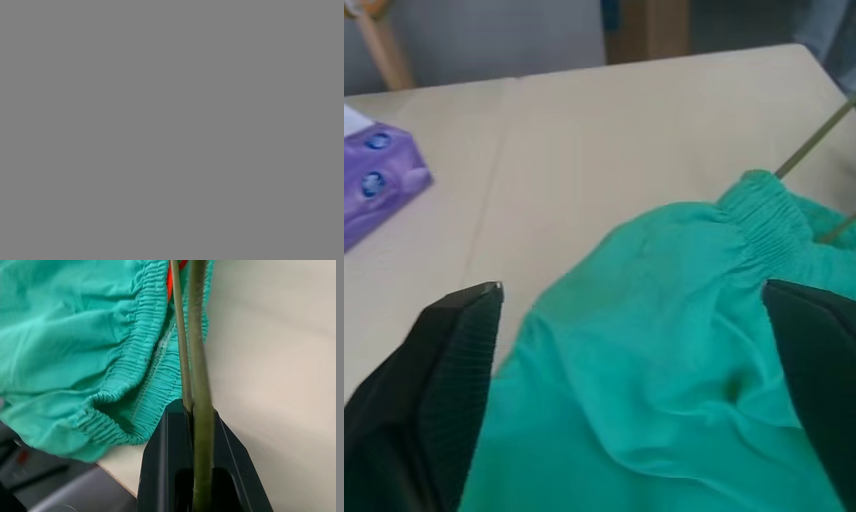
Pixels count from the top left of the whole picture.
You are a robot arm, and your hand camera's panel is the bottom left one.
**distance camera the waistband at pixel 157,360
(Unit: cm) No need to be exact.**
12 centimetres

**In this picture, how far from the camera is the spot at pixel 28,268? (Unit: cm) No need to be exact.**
14 centimetres

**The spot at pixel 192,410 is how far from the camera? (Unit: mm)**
78 millimetres

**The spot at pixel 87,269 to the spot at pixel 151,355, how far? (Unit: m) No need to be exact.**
0.08 metres

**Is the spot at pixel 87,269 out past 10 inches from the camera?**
nope

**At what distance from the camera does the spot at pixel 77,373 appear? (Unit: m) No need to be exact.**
0.12 metres

